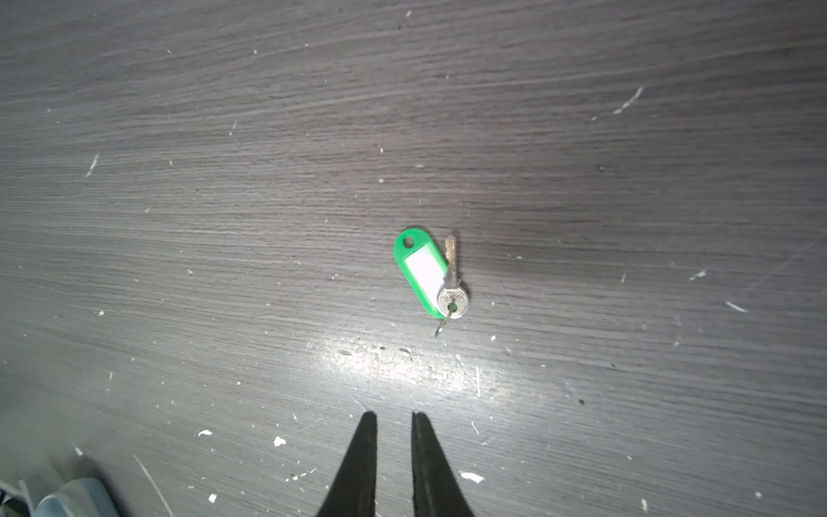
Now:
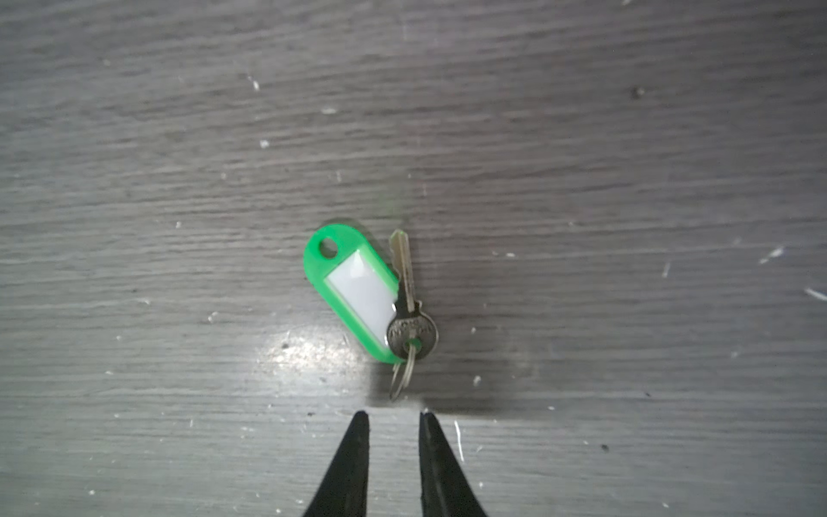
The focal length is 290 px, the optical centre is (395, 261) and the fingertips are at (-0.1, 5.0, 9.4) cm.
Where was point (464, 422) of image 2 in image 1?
[482, 367]
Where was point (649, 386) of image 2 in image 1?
[614, 359]
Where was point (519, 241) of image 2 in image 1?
[525, 249]
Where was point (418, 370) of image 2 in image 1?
[454, 326]
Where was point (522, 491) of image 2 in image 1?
[520, 428]
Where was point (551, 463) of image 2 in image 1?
[542, 408]
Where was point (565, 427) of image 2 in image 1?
[553, 382]
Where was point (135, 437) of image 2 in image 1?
[273, 348]
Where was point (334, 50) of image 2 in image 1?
[425, 135]
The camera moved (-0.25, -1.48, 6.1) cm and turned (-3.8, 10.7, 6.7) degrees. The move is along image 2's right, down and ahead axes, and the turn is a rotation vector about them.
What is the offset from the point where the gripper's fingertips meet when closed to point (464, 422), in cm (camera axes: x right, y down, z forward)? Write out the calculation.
Same point in image 1: (482, 367)
Lens distortion: small
Without the rotation = (482, 367) rotated by (3.8, -10.7, -6.7) degrees = (434, 335)
Disparity in y = 335 - 422 = -87 px
Pixels from centre = 335 - 261 = 74 px
Depth = (focal length * move down - pixels from centre * move ahead) / disparity = (290 * (-1.48) - 74 * 6.1) / (-87) = (-429.2 - 451.4) / (-87) = -880.6 / (-87) = 10.1 cm
Right of the camera: about 2.4 cm
Down from the camera: about 5.2 cm
From the fingertips = (right, down, depth) - fingertips = (2.4, 5.2, 10.1) - (-0.1, 5.0, 9.4) = (2.5, 0.2, 0.7) cm
Between the fingers? maybe
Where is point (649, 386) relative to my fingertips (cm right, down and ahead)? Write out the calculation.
Same point in image 1: (614, 359)
Lens distortion: small
Without the rotation = (614, 359) rotated by (3.8, -10.7, -6.7) degrees = (543, 309)
Disparity in x = 543 - 649 = -106 px
Pixels from centre = 543 - 395 = 148 px
Depth = (focal length * move right - pixels from centre * move ahead) / disparity = (290 * (-0.25) - 148 * 6.1) / (-106) = (-72.5 - 902.8) / (-106) = -975.3 / (-106) = 9.2 cm
Right of the camera: about 8.1 cm
Down from the camera: about 3.7 cm
From the fingertips = (right, down, depth) - fingertips = (8.1, 3.7, 9.2) - (-0.1, 5.0, 9.4) = (8.2, -1.3, -0.2) cm
Between the fingers? no
